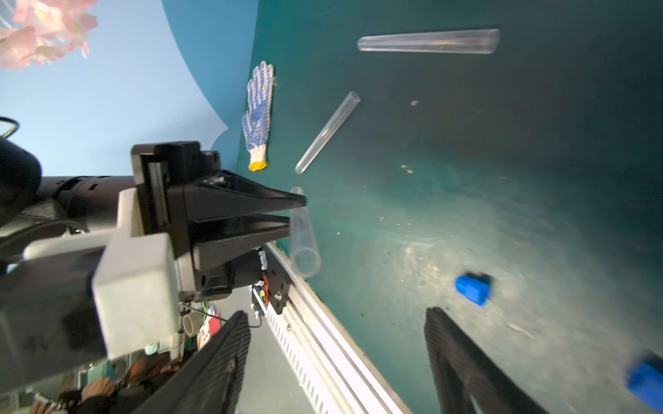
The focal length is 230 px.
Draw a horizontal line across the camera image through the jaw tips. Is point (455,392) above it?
No.
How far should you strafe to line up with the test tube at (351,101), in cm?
2.1 centimetres to the right.
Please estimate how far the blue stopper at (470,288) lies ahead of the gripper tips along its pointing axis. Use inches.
About 2.6 inches.
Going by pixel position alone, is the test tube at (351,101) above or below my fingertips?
Above.
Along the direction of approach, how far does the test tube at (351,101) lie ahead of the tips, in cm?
About 25.0 centimetres.
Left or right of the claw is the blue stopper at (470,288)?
Right.
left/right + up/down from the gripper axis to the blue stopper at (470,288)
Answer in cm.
10.3 centimetres to the right and 5.0 centimetres down.
